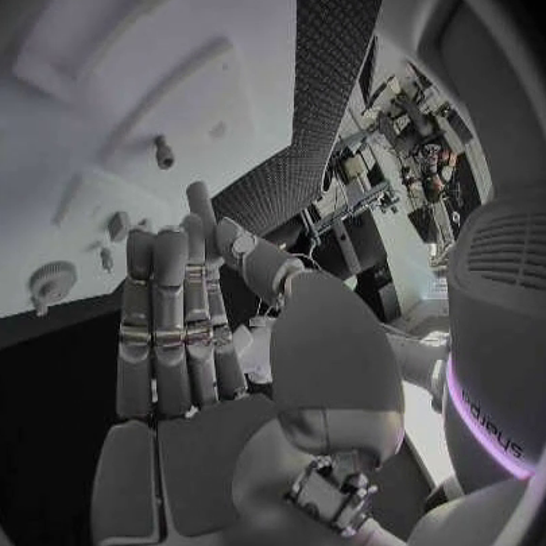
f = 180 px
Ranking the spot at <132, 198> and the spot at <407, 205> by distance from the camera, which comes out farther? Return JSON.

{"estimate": "spot at <407, 205>"}

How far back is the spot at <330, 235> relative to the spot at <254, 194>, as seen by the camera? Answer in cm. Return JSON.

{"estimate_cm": 99}

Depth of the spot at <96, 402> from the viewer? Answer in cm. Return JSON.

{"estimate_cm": 43}

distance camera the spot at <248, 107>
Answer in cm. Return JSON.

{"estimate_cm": 14}

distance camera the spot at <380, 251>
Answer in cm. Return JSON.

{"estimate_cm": 125}

